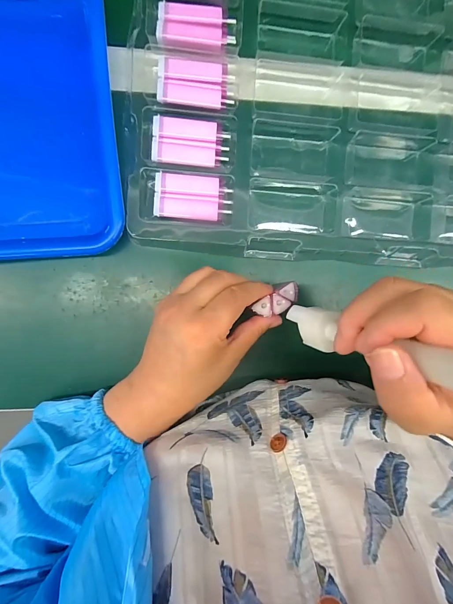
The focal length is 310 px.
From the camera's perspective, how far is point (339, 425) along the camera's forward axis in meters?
0.217

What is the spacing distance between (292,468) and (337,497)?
0.096 feet

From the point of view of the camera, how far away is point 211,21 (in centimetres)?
29.0

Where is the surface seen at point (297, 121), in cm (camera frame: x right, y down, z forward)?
(7.1, -18.0, 31.4)

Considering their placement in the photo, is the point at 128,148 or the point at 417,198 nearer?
the point at 128,148

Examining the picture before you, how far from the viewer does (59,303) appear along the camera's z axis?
0.298 meters

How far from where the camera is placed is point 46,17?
12.56 inches

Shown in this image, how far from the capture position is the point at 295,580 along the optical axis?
0.157 meters

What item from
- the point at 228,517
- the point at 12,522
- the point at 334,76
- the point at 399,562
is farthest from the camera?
the point at 334,76

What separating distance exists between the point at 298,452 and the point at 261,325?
100 millimetres

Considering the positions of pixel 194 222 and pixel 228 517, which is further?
pixel 194 222

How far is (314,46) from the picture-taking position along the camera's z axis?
1.040 ft

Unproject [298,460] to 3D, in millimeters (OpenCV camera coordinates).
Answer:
(46, 101, 201)

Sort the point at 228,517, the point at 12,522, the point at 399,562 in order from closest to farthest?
the point at 399,562, the point at 228,517, the point at 12,522

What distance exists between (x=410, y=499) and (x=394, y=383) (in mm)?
76

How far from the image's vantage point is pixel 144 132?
27.8cm

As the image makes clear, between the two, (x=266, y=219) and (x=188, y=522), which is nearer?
(x=188, y=522)

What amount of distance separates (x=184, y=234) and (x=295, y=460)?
199 mm

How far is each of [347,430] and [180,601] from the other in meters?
0.134

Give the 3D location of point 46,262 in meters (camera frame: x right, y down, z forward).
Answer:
(-0.168, -0.037, 0.295)

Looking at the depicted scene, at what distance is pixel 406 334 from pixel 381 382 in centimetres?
2.6

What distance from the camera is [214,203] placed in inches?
11.37

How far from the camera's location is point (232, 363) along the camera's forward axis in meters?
0.254
